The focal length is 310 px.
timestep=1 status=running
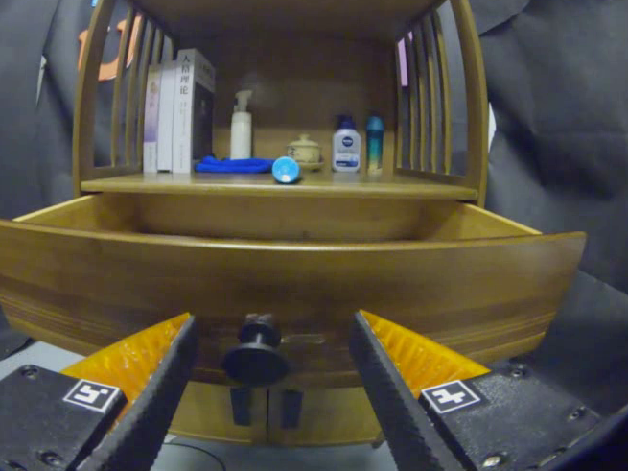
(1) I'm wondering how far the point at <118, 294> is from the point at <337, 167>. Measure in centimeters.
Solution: approx. 58.7 cm
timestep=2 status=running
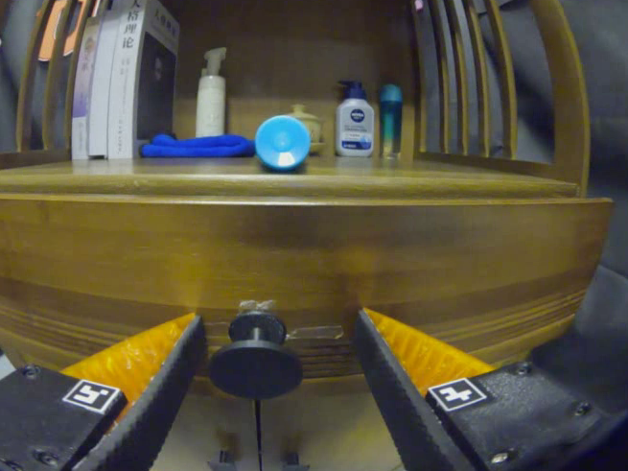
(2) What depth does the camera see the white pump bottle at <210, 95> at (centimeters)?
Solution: approx. 40.5 cm
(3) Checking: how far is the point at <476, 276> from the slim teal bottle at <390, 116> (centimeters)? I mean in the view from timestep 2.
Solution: approx. 41.5 cm
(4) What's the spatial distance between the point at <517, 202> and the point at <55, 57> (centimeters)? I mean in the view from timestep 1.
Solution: approx. 178.1 cm
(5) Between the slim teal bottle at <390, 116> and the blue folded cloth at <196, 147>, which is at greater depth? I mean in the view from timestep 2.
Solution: the slim teal bottle
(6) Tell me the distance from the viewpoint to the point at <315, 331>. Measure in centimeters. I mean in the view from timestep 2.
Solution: approx. 15.9 cm
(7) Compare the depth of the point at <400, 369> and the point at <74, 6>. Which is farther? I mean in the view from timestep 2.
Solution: the point at <74, 6>
